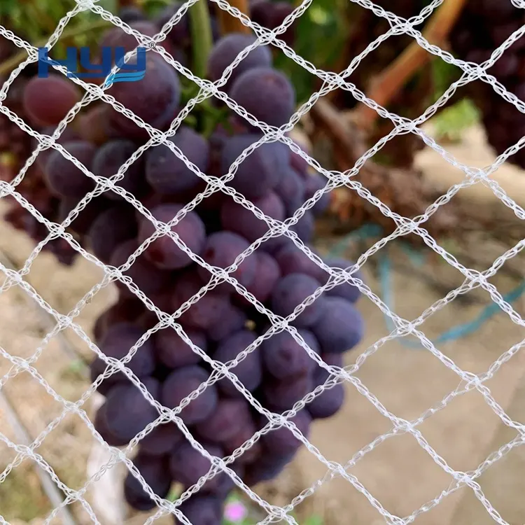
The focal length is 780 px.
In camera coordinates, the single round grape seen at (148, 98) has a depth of 8.8 inches.
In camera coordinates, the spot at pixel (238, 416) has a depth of 9.3 inches.
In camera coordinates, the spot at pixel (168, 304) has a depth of 9.6 inches.
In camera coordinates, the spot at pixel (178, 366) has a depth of 9.3 inches.
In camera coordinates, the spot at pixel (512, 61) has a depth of 11.7 inches.
